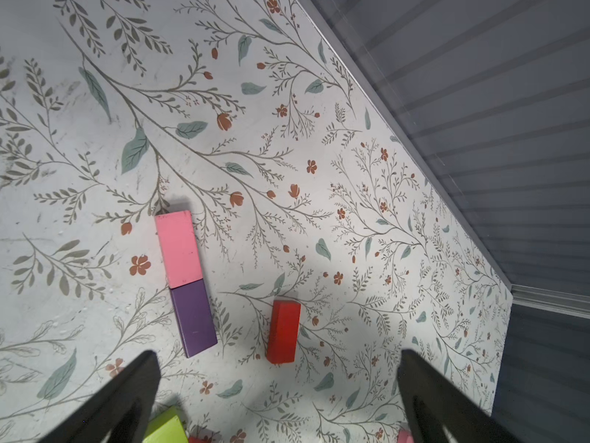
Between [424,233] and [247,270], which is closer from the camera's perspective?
[247,270]

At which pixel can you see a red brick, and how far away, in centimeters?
[283,331], 26.7 centimeters

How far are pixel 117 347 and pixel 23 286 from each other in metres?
0.08

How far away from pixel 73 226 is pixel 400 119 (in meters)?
0.47

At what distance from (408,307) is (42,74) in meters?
0.51

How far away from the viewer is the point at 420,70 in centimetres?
36.3

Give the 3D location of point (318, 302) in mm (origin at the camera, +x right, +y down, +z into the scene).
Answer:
(28, 95, 316)

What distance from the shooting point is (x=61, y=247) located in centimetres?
17.1

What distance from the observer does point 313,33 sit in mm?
315

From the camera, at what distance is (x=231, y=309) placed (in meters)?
0.25

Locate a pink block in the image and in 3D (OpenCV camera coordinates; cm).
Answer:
(177, 249), at (-10.1, 2.3, 20.6)

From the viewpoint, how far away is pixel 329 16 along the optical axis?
1.149 feet

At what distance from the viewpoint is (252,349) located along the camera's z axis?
0.26m

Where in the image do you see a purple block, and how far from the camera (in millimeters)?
[193,318], 213 millimeters

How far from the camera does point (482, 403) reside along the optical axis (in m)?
0.59

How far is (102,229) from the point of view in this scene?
0.19m

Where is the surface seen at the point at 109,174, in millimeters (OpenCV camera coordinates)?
(-151, -36, 189)

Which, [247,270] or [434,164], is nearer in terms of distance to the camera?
[247,270]

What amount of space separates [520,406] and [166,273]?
862 mm

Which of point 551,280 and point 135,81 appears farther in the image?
point 551,280
